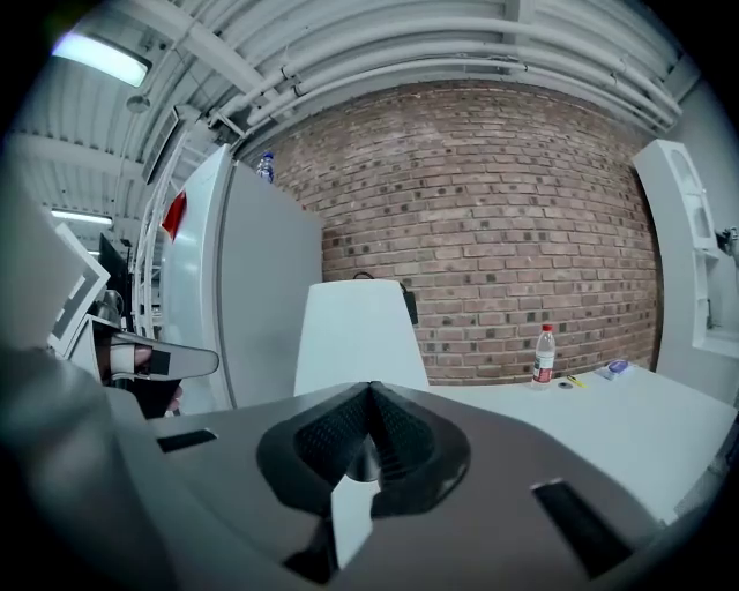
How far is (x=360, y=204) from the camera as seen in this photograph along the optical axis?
80.4 cm

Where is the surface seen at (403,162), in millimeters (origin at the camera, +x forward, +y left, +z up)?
(733, -162, 658)

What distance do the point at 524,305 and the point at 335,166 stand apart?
117.0 cm

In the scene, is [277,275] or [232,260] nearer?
[232,260]

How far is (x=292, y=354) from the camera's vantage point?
0.58 metres

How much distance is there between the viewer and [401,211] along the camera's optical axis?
0.74m

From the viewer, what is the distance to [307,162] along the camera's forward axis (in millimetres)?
909

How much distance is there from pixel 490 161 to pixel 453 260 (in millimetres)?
541

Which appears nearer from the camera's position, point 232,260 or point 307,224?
point 232,260

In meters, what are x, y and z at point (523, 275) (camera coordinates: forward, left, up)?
(0.589, -0.638, 0.083)

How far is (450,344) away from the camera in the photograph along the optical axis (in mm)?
685

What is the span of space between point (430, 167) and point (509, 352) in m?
0.91

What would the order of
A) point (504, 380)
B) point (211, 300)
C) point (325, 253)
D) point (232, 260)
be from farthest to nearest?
point (325, 253) > point (504, 380) > point (232, 260) > point (211, 300)

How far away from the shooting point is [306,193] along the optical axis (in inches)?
35.65

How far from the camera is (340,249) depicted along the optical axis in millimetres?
839

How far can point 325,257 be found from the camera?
865mm

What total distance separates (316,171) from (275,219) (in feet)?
1.99

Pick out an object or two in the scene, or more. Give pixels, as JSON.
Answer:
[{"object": "lamp", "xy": [359, 338]}]
